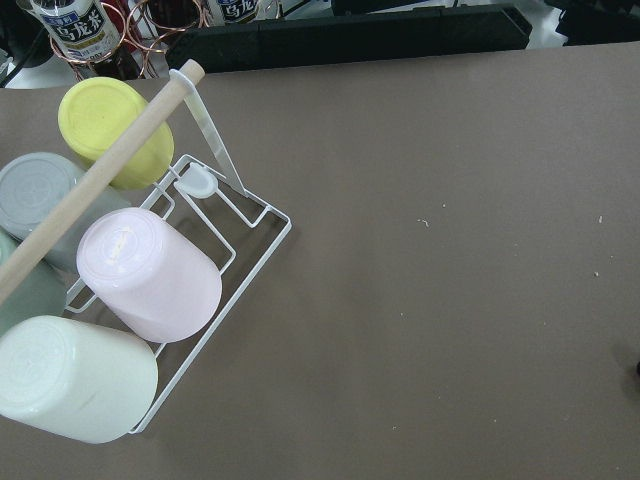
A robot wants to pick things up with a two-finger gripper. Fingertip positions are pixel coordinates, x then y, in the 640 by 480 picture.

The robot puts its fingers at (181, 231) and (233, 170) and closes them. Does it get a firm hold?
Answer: Yes

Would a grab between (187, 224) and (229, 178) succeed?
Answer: Yes

